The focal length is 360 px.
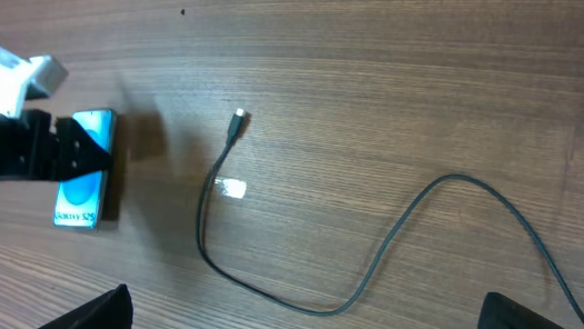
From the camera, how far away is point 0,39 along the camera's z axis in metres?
0.565

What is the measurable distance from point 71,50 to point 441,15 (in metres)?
0.477

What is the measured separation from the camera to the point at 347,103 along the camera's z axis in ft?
1.201

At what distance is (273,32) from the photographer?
0.409 m

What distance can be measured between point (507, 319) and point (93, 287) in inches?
18.25

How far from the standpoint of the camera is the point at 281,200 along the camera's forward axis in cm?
37.0

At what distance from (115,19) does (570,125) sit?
1.759 feet

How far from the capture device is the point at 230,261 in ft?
1.236

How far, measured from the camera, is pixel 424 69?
347 mm

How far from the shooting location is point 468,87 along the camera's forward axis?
1.083 feet

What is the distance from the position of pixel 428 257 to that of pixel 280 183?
0.159 m

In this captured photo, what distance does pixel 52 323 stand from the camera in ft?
0.237

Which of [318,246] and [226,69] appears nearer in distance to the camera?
[318,246]

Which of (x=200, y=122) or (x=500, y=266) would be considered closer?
(x=500, y=266)

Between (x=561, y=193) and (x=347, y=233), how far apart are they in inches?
7.27

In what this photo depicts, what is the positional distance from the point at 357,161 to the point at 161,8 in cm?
32.4

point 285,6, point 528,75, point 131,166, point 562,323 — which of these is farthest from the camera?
point 131,166

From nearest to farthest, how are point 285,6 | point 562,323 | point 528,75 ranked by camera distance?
point 562,323
point 528,75
point 285,6

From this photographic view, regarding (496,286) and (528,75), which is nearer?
(496,286)

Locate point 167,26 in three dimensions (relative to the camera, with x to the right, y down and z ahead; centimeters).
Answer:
(-15.5, -17.3, 46.1)

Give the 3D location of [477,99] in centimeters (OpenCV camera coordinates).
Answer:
(17.1, -6.0, 32.6)

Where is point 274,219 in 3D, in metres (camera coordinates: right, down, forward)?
(-0.018, 0.057, 0.369)

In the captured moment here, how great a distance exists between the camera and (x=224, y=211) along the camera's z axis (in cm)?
39.0
